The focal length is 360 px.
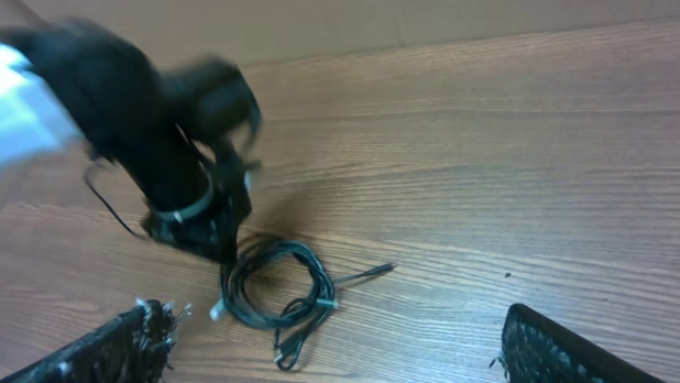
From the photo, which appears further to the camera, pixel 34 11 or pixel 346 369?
pixel 34 11

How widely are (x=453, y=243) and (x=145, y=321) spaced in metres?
0.407

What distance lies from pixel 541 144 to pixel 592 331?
9.20 inches

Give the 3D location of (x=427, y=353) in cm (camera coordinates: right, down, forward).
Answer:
(9.6, 17.8, 39.1)

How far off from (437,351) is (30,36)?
447mm

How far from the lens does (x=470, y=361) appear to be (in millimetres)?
375

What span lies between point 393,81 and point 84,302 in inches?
25.25

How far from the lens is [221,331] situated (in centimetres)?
48.4

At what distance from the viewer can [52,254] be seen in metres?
0.680

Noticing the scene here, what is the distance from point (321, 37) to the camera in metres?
0.682

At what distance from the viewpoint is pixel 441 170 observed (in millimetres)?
499

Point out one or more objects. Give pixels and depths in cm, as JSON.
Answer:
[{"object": "coil", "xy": [273, 284], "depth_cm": 49.4}]

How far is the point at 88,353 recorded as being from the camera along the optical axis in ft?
0.217

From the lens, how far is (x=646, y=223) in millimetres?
384

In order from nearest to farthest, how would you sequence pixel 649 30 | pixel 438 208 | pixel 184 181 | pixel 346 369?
1. pixel 184 181
2. pixel 346 369
3. pixel 438 208
4. pixel 649 30

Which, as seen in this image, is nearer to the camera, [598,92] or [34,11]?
[598,92]

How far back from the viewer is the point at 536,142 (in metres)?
0.474

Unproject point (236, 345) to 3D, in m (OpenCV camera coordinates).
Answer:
(-0.136, 0.201, 0.468)
